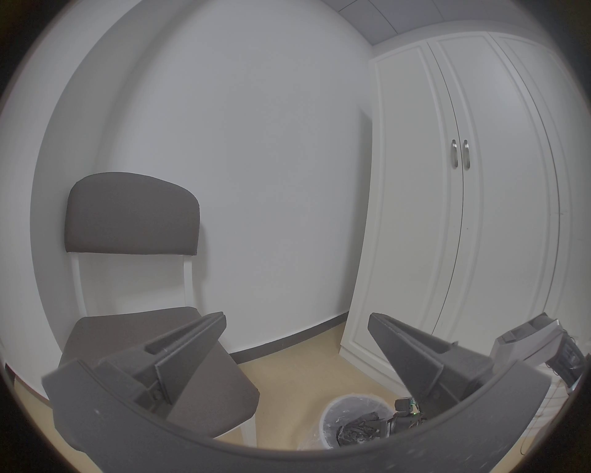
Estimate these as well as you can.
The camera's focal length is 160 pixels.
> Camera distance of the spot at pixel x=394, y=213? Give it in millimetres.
598
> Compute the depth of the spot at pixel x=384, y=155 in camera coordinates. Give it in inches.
24.4
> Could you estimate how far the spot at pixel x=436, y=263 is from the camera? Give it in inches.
17.8
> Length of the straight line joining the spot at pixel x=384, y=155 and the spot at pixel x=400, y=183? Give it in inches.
6.3
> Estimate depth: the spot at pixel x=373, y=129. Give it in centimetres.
65.5
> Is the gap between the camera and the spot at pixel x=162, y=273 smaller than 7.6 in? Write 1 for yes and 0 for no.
0
